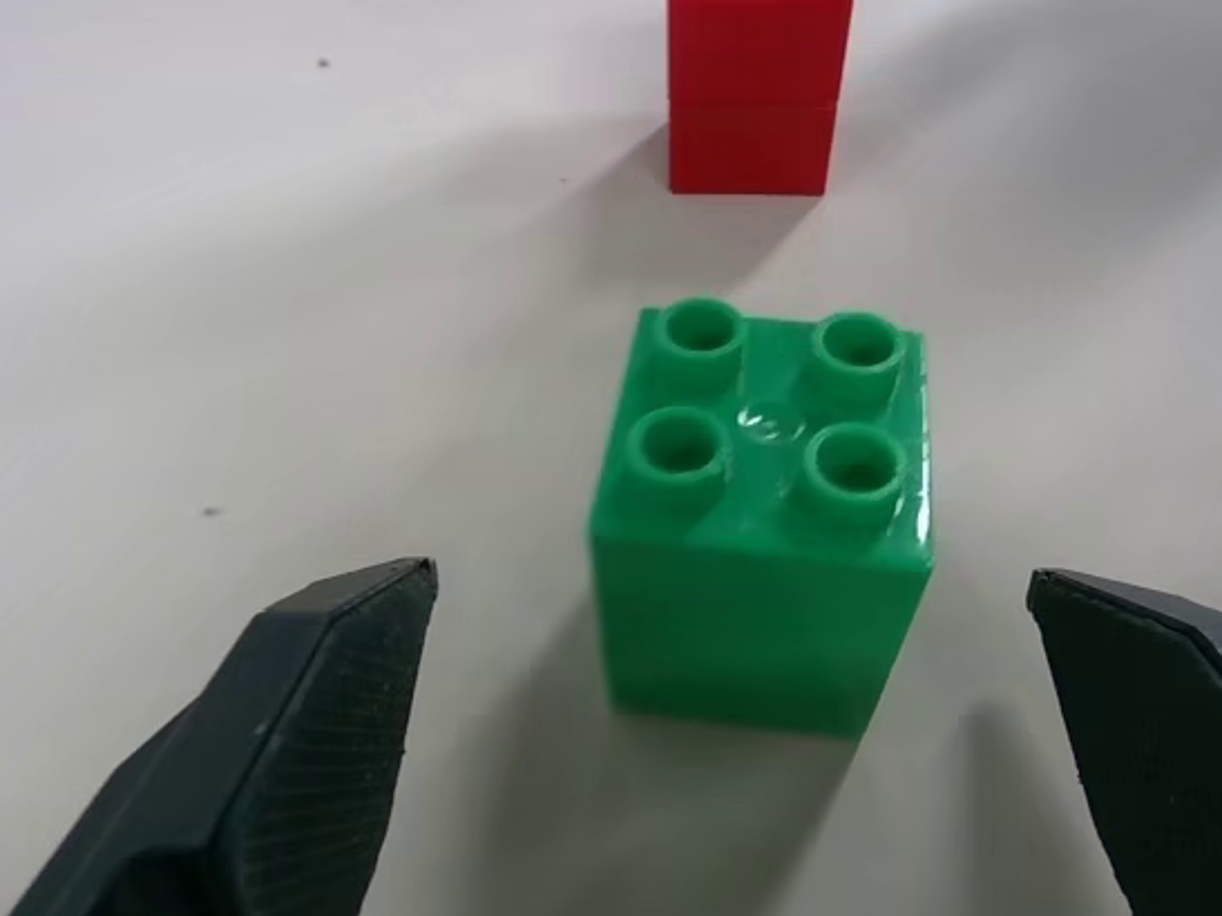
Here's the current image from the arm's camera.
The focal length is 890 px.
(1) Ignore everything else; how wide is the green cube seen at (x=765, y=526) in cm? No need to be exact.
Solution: approx. 3 centimetres
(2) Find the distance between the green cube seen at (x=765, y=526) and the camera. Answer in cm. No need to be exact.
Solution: approx. 8 centimetres
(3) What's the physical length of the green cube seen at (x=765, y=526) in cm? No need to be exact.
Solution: approx. 5 centimetres
